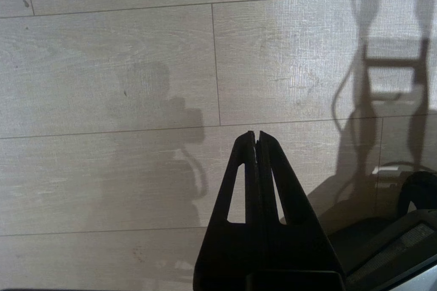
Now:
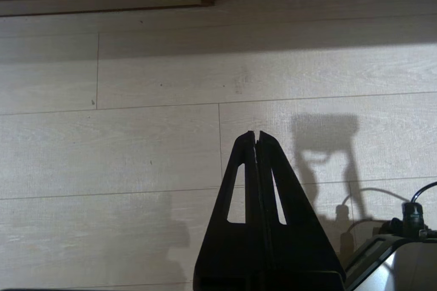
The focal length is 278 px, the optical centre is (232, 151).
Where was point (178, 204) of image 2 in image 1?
[166, 146]
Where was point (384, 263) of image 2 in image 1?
[430, 268]
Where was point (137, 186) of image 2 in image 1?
[112, 124]
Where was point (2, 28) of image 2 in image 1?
out of view
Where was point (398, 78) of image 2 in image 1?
out of view
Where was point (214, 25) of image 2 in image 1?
out of view
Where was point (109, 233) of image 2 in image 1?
[89, 179]
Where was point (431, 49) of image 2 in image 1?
out of view
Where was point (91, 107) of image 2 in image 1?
[26, 11]
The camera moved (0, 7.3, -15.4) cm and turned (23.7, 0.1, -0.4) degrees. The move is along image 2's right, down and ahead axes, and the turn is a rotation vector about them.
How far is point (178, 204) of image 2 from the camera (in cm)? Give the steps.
Match in image 1: (166, 146)
Lens distortion: small
Without the rotation = (166, 146) rotated by (-23.7, -0.1, 0.4) degrees = (160, 267)
Parallax in y = 267 - 204 = 63 px
Pixels from centre = 267 - 151 = 116 px
Depth = (focal length · move down - pixels from centre · move ahead) / parallax = (278 · 7.3 - 116 · (-15.4)) / 63 = (2029.4 - (-1786.4)) / 63 = 3815.8 / 63 = 60.6 cm
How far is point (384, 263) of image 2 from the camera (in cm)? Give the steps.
Match in image 1: (430, 268)
Lens distortion: small
Without the rotation = (430, 268) rotated by (-23.7, -0.1, 0.4) degrees = (495, 446)
Parallax in y = 446 - 263 = 183 px
Pixels from centre = 446 - 151 = 295 px
Depth = (focal length · move down - pixels from centre · move ahead) / parallax = (278 · 7.3 - 295 · (-15.4)) / 183 = (2029.4 - (-4543)) / 183 = 6572.4 / 183 = 35.9 cm
